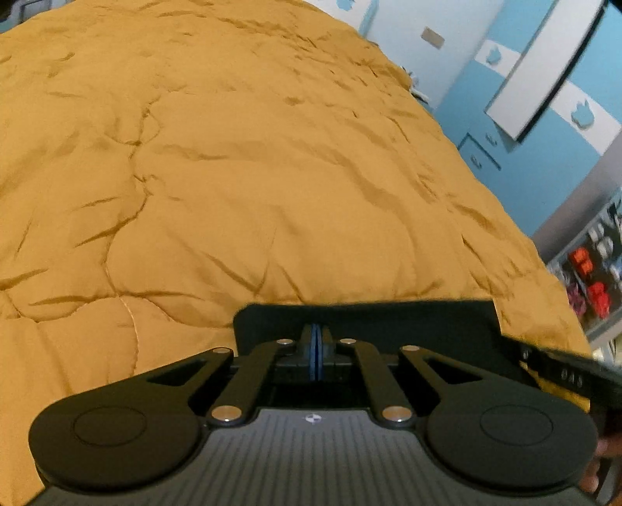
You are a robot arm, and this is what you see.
lens-to-dark pants at pixel (369, 315) distance	17 cm
lens-to-spot at (363, 99) distance	57 cm
depth offset the spot at (488, 158) relative to the spot at (145, 139)	112 cm
the spot at (240, 152) depth (from camera)	27 cm
